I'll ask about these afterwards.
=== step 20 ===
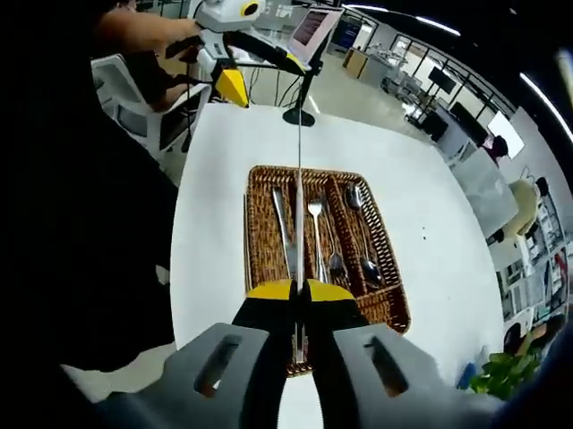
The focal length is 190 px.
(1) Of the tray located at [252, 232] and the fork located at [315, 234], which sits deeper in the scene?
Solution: I'd go with the fork.
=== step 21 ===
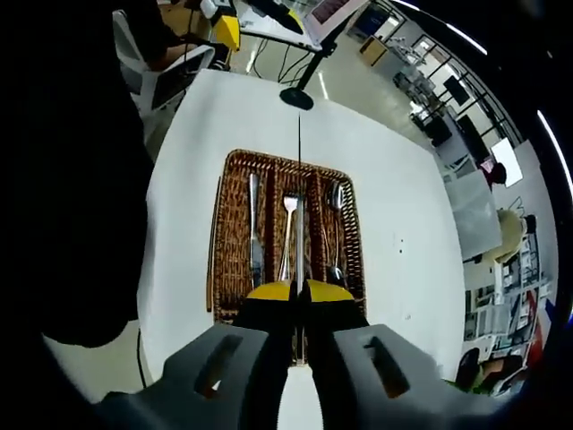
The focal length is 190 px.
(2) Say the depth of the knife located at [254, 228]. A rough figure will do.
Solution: That's 31 cm.
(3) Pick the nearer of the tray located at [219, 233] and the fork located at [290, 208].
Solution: the tray
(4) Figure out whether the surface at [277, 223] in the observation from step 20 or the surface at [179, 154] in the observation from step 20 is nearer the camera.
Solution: The surface at [277, 223] in the observation from step 20 is in front.
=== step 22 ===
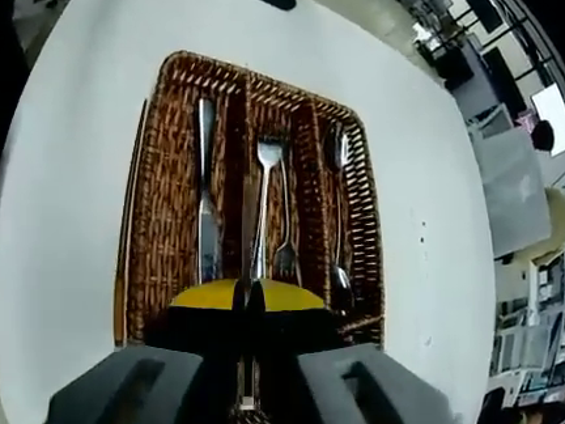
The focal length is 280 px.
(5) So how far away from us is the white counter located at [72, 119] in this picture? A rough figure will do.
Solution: Maybe 19 cm.
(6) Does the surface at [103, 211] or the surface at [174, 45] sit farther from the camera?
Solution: The surface at [174, 45] is more distant.
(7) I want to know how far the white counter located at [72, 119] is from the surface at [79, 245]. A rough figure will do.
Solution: Close to 12 cm.
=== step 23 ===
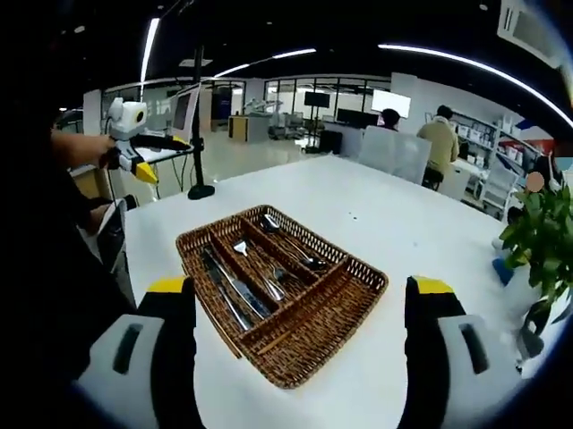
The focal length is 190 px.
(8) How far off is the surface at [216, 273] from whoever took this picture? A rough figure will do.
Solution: I'd estimate 32 cm.
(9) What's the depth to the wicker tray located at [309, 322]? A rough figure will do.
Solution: Maybe 25 cm.
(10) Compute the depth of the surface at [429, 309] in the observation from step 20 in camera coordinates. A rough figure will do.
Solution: It's 32 cm away.
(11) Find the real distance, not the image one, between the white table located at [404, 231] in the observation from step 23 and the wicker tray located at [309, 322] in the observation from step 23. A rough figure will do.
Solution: Close to 40 cm.
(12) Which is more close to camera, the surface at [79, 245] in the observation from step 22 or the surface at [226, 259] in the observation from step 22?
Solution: The surface at [79, 245] in the observation from step 22 is closer to the camera.
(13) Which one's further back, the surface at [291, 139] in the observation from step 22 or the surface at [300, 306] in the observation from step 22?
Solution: Farther: the surface at [291, 139] in the observation from step 22
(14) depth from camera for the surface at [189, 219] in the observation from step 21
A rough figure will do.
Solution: Around 27 cm.
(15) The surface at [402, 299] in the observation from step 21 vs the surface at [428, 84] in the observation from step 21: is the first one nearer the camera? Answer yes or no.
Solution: yes
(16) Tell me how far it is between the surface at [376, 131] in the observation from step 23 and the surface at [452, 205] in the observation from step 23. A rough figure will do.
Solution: 65 cm or so.
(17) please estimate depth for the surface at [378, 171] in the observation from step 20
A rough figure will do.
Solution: That's 54 cm.
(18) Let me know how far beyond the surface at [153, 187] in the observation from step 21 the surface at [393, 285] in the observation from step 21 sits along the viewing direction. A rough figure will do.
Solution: That's about 14 cm.
